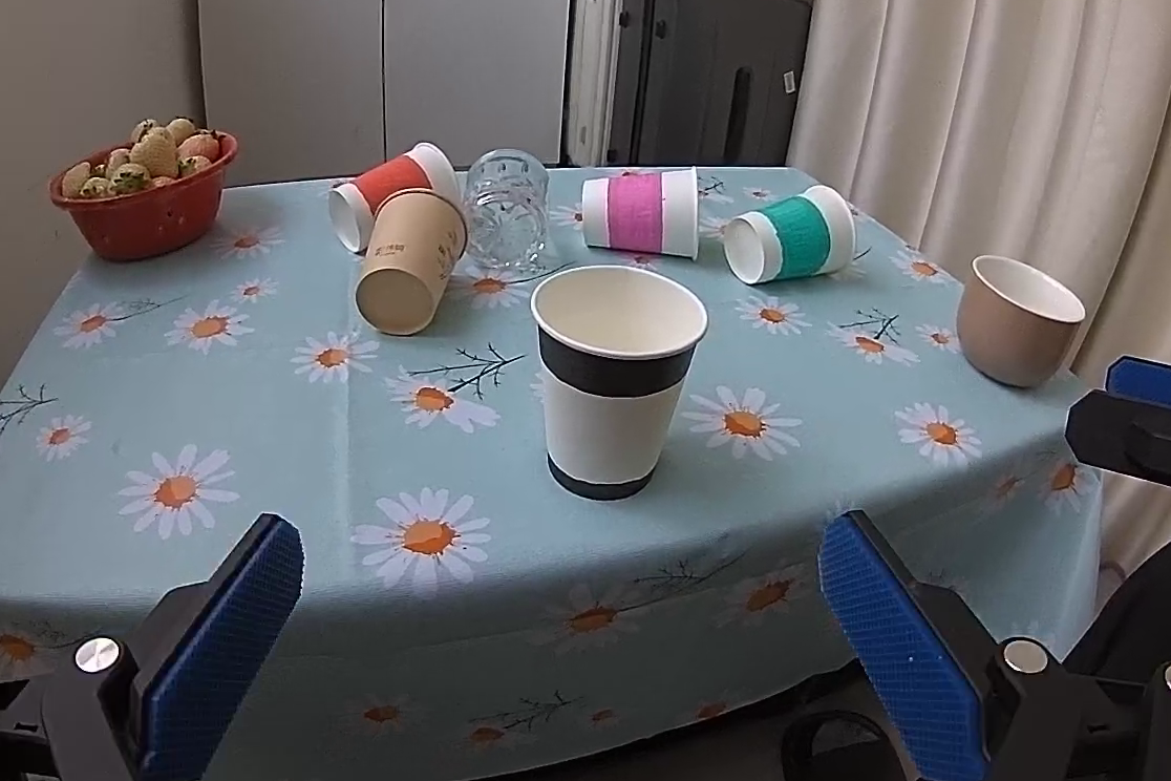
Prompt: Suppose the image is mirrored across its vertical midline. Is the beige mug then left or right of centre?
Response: left

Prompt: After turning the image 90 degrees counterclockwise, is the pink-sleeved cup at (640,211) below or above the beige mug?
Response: below

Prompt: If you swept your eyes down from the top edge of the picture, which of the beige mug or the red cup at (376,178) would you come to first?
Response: the red cup

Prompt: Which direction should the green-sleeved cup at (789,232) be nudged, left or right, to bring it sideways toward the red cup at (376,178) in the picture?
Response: left

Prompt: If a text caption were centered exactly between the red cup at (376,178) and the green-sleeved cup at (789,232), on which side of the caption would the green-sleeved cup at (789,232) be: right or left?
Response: right

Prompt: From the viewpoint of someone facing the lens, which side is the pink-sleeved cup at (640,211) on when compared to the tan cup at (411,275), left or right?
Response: left

